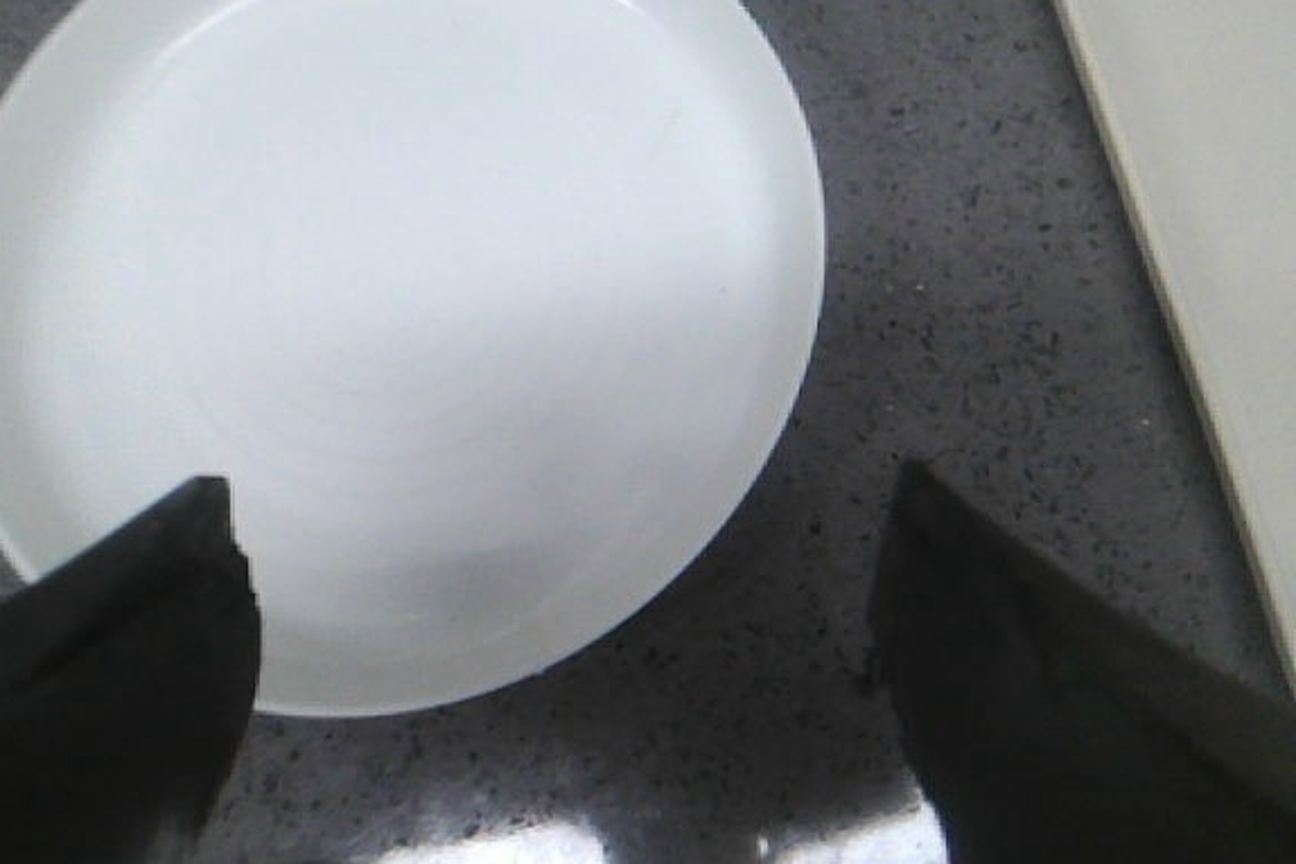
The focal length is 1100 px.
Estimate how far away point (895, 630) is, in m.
0.107
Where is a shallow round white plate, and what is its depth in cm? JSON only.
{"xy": [382, 269], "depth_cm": 24.4}
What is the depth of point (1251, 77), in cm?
23.6
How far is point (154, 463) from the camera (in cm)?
23.5
